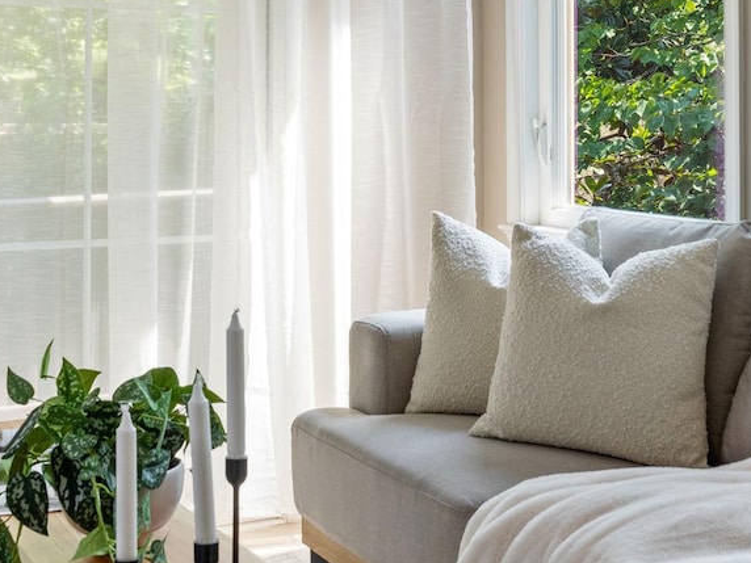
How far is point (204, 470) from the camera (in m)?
1.289
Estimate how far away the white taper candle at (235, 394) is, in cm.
143.2
